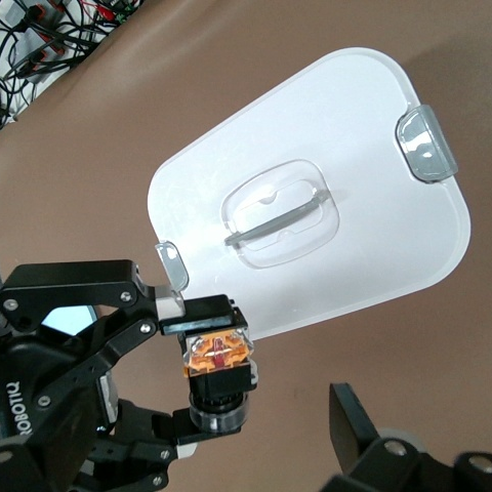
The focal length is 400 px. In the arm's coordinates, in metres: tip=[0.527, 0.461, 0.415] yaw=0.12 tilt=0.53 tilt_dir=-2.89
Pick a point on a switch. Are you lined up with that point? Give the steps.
Switch: at (216, 357)
Where the gripper would land: (359, 264)
Gap right in the image ~ -0.049 m
Gap up in the image ~ -0.028 m
Image right, in the arm's axes = (cos(yaw), sin(yaw)) = (cos(0.12), sin(0.12)) = (0.993, 0.120)
Image up, in the arm's axes = (-sin(yaw), cos(yaw)) = (-0.120, 0.993)
Move = gap right * image right + gap up * image up = -0.049 * (0.993, 0.120) + (-0.028) * (-0.120, 0.993) = (-0.045, -0.034) m
Goal = tip + move = (0.527, 0.461) + (-0.045, -0.034) = (0.482, 0.427) m
Length of the move = sqrt((-0.045)**2 + (-0.034)**2) = 0.056 m
Lined up (within 0.02 m)? 0.056 >= 0.02, so no
